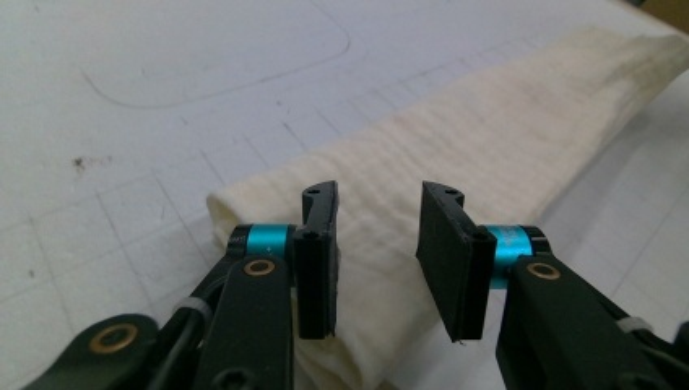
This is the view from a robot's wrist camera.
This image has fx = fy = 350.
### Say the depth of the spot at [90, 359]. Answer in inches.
~1.9 in

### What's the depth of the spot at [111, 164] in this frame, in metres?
~0.133 m

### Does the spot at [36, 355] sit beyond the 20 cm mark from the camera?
nope

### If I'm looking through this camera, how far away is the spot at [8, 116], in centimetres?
~13.7 cm

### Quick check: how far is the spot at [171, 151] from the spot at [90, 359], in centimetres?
~10.8 cm

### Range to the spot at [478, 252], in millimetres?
~71 mm

